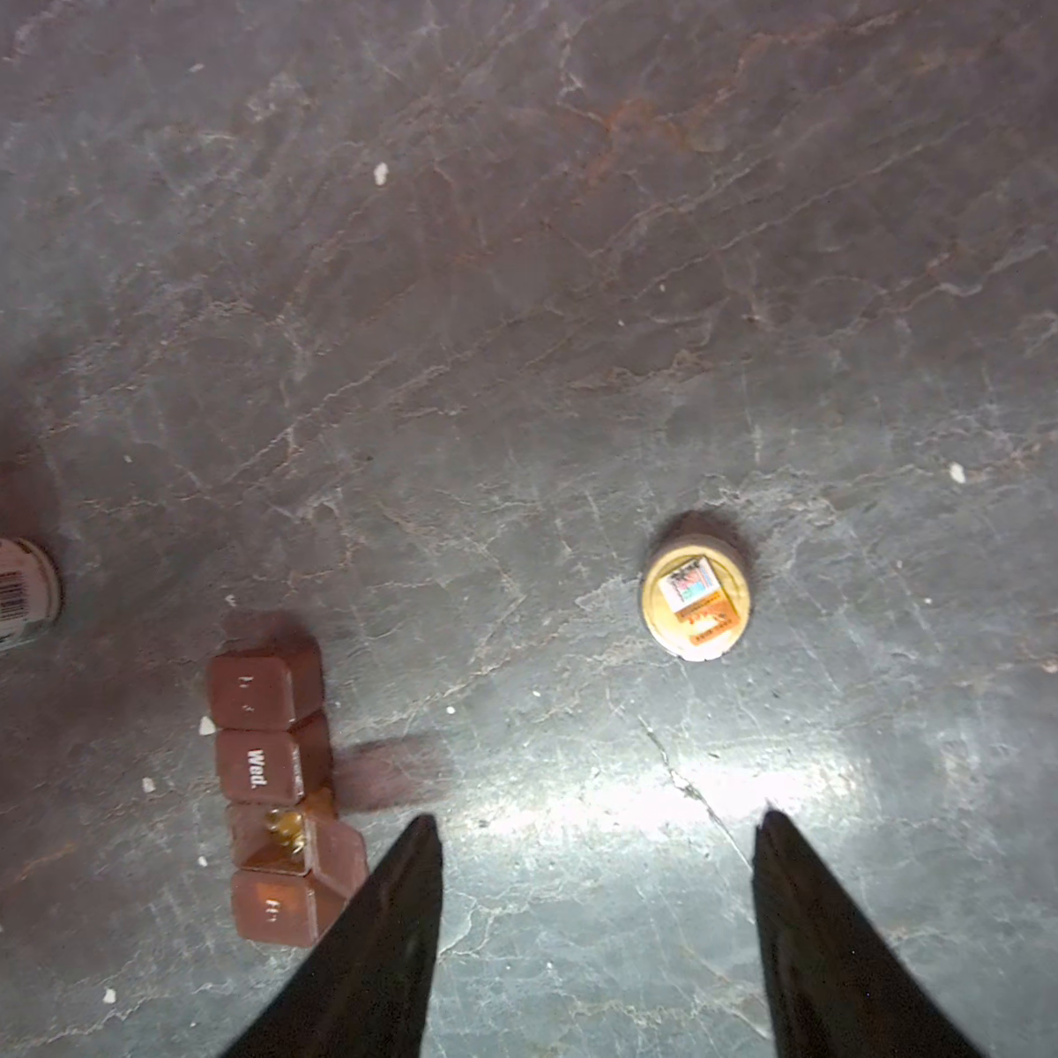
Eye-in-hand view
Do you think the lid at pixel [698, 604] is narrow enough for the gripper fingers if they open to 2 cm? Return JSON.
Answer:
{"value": false}
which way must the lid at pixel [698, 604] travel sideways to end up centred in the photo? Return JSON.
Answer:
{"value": "left"}
